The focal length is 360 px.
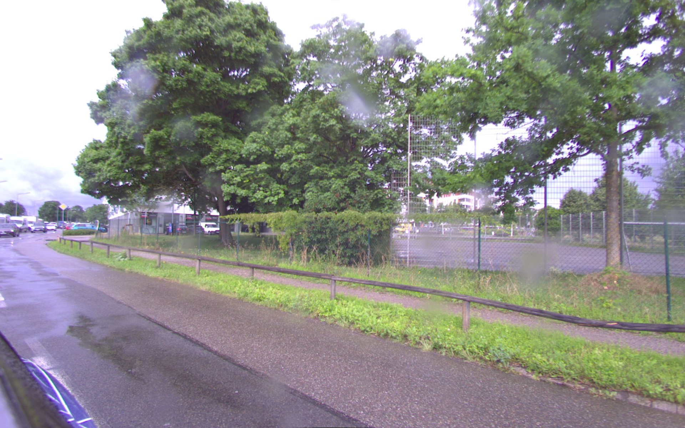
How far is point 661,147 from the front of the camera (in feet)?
37.1

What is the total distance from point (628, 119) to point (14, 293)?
15784 mm

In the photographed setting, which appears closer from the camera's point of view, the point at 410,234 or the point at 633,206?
the point at 410,234

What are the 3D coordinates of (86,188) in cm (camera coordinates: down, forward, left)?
(-139, 2116, 1489)

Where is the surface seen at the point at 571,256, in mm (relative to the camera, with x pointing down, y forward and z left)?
(1572, 13081, -8589)

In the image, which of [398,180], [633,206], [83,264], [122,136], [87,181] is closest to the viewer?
[83,264]

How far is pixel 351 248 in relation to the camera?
1330 cm

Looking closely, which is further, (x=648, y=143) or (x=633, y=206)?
(x=633, y=206)

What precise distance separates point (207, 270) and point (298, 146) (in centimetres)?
604

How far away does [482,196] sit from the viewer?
11101 millimetres

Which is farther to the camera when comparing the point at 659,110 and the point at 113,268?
the point at 113,268

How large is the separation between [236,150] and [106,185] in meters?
9.17

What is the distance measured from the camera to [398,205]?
13932 millimetres

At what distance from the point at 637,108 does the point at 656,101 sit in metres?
1.07

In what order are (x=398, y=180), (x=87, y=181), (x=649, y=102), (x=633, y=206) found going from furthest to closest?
(x=633, y=206) → (x=87, y=181) → (x=398, y=180) → (x=649, y=102)

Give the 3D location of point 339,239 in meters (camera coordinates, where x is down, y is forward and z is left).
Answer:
(0.96, 13.36, -0.07)

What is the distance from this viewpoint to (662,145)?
446 inches

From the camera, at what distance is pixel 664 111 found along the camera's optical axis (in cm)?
865

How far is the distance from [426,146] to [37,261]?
16777 mm

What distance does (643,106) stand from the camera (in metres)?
8.97

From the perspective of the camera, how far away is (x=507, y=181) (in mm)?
10172

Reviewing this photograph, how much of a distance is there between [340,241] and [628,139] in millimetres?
8723

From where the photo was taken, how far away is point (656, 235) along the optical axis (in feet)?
41.4
